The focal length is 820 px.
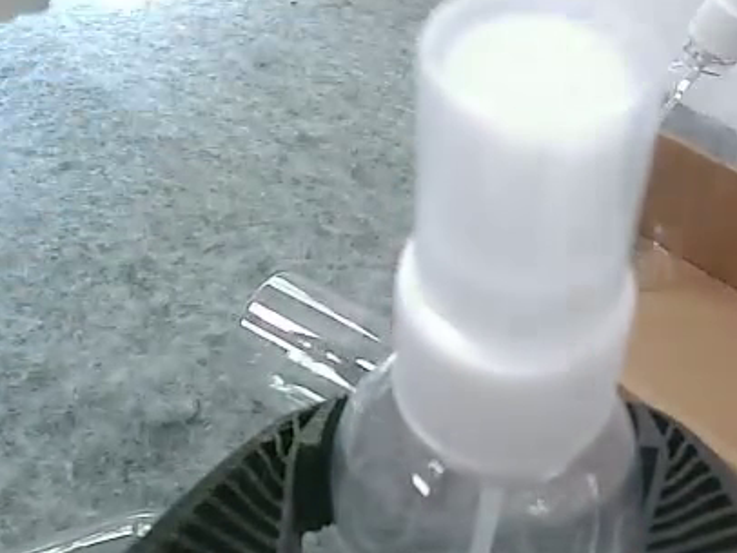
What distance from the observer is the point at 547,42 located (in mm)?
75

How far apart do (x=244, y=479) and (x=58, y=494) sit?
160 mm

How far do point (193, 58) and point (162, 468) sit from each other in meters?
0.271

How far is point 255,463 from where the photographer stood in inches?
4.30

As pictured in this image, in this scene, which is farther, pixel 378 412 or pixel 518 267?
pixel 378 412

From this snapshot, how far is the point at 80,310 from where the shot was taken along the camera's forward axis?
0.302 metres

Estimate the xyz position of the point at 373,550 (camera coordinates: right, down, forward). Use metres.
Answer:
(0.001, 0.037, 0.114)

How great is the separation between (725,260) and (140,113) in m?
0.282

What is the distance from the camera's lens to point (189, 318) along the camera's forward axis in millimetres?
304

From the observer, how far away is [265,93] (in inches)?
17.27

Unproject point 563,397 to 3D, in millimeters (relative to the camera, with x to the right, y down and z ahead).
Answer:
(22, 14, 91)

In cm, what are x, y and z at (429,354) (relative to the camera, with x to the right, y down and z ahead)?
(0.7, 0.9, 9.2)

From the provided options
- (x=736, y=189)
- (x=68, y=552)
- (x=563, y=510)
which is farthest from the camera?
(x=736, y=189)

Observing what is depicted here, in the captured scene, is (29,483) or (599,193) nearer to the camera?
(599,193)

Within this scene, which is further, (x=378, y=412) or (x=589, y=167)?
(x=378, y=412)

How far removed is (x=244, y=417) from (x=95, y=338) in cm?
6.2

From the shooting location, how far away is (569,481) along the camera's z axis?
0.332 ft

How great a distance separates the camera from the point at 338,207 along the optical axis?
367 mm

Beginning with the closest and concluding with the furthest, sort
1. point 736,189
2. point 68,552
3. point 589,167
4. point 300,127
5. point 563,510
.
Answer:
point 589,167 < point 563,510 < point 68,552 < point 736,189 < point 300,127

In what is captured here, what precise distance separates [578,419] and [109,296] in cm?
24.4

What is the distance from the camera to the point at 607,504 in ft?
0.338

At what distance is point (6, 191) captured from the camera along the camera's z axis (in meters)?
0.349

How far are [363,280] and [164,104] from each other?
0.157 m
